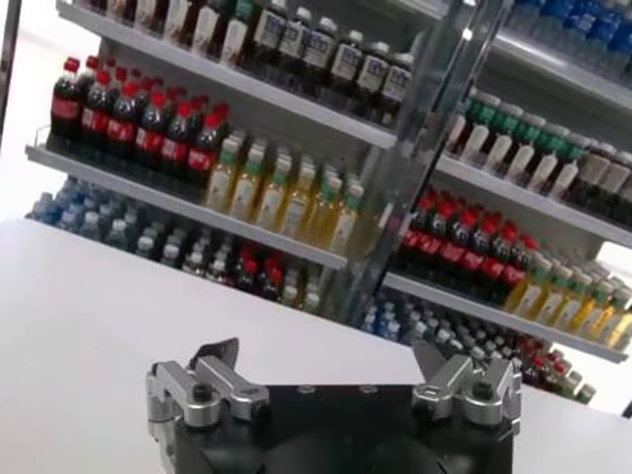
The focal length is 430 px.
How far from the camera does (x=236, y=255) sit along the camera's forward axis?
4.208ft

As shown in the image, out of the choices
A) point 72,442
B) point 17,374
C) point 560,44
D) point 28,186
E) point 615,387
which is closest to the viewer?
point 72,442

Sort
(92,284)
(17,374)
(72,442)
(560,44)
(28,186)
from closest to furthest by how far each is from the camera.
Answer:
(72,442), (17,374), (92,284), (560,44), (28,186)

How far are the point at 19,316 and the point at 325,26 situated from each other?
936mm

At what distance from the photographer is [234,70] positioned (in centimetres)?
105.1

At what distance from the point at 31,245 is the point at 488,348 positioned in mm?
1294

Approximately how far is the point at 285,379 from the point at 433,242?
822mm

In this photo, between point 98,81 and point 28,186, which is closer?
point 98,81

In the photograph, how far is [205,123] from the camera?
1089 mm

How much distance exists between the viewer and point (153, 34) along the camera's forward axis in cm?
103.0

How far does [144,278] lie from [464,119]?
928 mm

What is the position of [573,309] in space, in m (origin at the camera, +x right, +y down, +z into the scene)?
(0.785, 0.222, 1.310)

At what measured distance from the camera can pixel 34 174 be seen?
1.596 metres

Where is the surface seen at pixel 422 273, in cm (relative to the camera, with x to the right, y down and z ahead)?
(31.2, 10.8, 125.6)

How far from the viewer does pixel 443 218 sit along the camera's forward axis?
121.3 centimetres

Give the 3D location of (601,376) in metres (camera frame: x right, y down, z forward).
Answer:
(1.333, 0.652, 1.999)

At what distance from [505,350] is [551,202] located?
19.91 inches

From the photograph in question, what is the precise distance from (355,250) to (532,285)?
56.0cm

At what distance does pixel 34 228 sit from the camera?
1.903 ft

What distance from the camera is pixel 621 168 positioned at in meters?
1.227

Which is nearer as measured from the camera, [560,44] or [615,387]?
[560,44]

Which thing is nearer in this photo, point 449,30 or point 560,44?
point 449,30

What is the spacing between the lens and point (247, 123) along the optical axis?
1.376 metres
